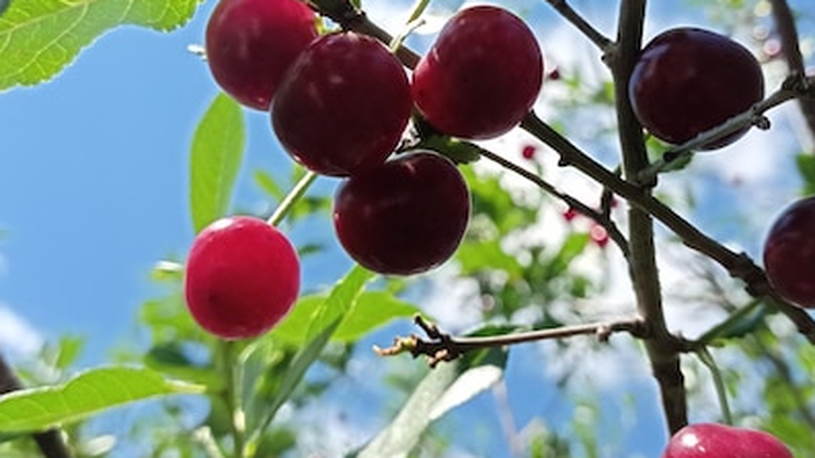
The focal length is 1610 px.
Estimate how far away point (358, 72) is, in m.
0.21
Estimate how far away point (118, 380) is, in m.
0.31
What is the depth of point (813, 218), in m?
0.24
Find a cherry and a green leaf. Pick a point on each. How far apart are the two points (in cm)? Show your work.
Cherry: pixel (341, 105), depth ≈ 21.2 cm
Green leaf: pixel (54, 17), depth ≈ 20.8 cm
Gap across the image ≈ 3.9 cm
Depth gap = 21.2 - 20.8 = 0.4 cm
Total distance = √(gap across the image² + depth gap²) = √(3.9² + 0.4²) = 3.9 cm
